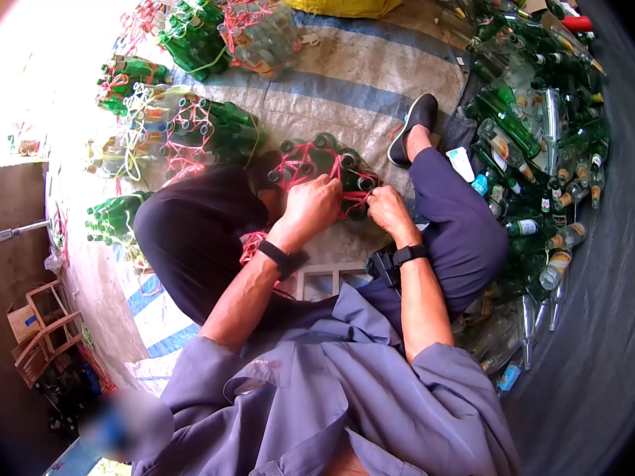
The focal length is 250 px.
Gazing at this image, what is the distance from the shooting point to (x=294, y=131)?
711 millimetres

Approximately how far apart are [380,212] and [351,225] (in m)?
0.321

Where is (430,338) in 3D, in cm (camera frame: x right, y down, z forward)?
(16.2, 14.4, 30.3)

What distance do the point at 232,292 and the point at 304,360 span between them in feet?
0.482

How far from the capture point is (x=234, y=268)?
0.419 metres

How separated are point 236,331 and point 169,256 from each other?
151 millimetres

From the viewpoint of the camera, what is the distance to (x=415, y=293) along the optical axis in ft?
1.153

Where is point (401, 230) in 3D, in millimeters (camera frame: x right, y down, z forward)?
(140, -13, 390)

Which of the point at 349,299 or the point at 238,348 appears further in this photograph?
the point at 349,299

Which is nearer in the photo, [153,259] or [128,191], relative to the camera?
[153,259]

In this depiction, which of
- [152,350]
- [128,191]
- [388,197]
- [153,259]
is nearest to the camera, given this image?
[153,259]

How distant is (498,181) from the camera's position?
0.615 metres

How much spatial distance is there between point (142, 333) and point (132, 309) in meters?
0.148

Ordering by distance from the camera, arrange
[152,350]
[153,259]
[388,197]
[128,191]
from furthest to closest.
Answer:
[152,350] > [128,191] > [388,197] > [153,259]

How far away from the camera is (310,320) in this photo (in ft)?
1.338

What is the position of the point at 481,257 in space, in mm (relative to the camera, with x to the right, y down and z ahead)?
(259, 31, 324)

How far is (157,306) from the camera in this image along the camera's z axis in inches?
37.25

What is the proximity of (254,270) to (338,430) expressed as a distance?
26.0cm

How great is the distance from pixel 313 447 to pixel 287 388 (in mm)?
95

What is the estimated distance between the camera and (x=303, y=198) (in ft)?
1.363

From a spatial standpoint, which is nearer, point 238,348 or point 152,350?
point 238,348

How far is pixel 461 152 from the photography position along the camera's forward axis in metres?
0.647

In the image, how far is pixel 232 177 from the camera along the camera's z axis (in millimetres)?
557
